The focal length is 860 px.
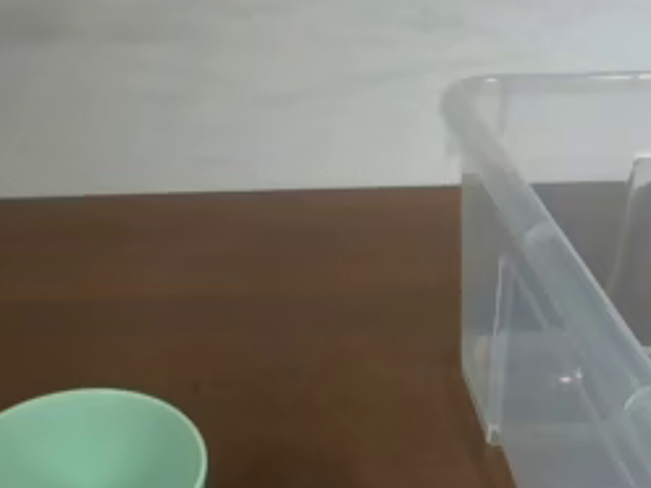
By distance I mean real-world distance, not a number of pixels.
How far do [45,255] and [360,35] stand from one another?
256 millimetres

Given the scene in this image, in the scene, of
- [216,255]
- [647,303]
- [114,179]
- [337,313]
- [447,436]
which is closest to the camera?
[447,436]

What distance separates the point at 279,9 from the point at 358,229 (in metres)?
0.155

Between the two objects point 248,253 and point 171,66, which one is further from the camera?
point 171,66

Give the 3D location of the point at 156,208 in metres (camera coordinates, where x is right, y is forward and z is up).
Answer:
(-0.122, 0.606, 0.025)

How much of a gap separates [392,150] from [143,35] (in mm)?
192

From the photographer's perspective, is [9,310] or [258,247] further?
[258,247]

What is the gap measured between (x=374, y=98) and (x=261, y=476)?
0.327 m

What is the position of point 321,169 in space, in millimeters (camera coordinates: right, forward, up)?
(-5, 628, 53)

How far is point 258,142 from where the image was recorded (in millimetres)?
617

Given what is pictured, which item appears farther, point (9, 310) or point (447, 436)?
point (9, 310)

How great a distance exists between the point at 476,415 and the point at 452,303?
104 millimetres

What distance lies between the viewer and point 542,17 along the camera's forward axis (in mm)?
595

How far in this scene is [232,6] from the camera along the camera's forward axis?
574mm

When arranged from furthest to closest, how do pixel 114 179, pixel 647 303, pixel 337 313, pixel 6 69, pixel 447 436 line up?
pixel 114 179 → pixel 6 69 → pixel 337 313 → pixel 647 303 → pixel 447 436

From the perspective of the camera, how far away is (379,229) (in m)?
0.575

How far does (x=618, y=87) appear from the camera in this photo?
39.5 centimetres

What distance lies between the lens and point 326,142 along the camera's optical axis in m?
0.620

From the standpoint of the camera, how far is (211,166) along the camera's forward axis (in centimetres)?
62.1

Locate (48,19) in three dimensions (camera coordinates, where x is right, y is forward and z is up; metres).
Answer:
(-0.186, 0.568, 0.150)

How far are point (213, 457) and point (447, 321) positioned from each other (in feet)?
0.536

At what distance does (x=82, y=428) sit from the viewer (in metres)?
0.272

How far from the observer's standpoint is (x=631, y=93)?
1.302 ft
